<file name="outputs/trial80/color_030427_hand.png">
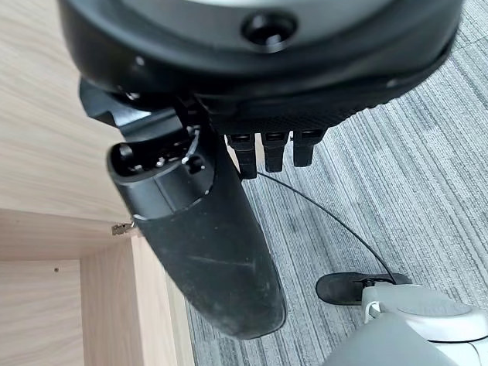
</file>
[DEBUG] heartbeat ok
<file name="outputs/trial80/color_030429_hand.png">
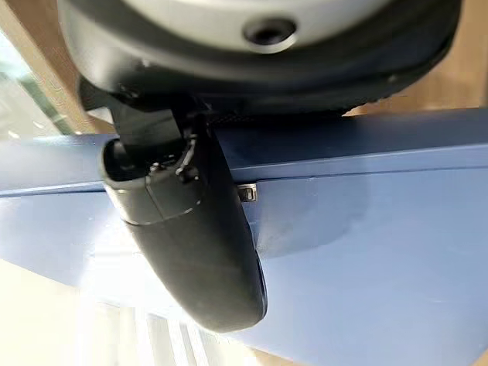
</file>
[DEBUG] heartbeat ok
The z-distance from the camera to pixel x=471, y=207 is 91mm.
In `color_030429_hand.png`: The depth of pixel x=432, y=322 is 133mm.
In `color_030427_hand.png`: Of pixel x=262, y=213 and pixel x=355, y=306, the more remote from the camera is pixel x=262, y=213.
